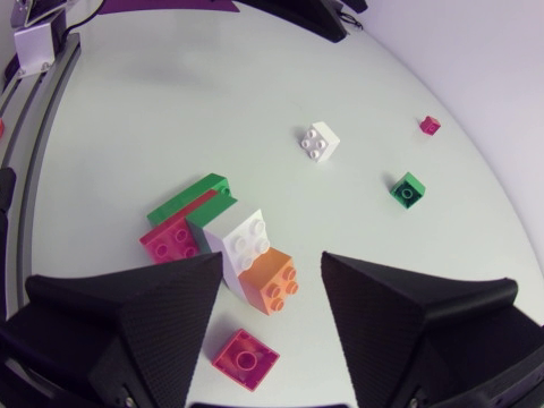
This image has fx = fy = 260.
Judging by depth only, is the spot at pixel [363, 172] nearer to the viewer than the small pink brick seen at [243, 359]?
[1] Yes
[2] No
[2]

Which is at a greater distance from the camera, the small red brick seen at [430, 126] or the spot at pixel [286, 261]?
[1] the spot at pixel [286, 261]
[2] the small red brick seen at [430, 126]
[2]

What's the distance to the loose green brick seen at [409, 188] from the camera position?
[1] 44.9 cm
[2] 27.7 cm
[2]

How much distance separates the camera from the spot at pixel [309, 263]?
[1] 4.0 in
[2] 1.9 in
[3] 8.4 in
[3]

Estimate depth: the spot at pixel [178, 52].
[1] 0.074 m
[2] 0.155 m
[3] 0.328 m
[3]

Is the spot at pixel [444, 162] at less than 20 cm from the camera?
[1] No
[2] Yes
[1]

